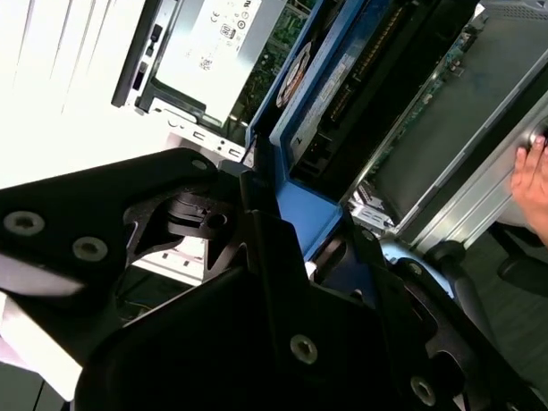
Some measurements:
Looking at this photo, what's the depth of the spot at (221,1)? [cm] Digits only.
29.1
please estimate depth for the spot at (254,243)
[cm] Digits only.
8.7
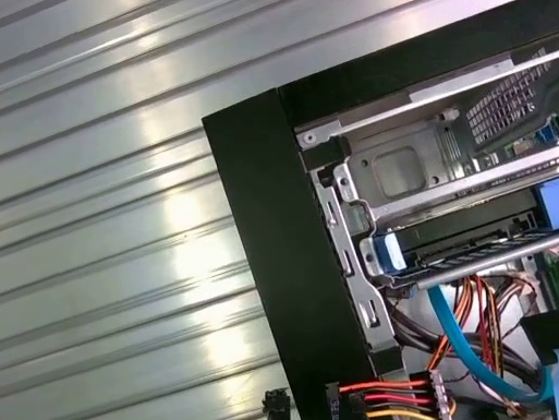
Looking at this photo, what's the depth of the spot at (137,130)? [cm] Digits only.
37.3
please estimate depth for the spot at (371,395)
[cm] Digits only.
17.0
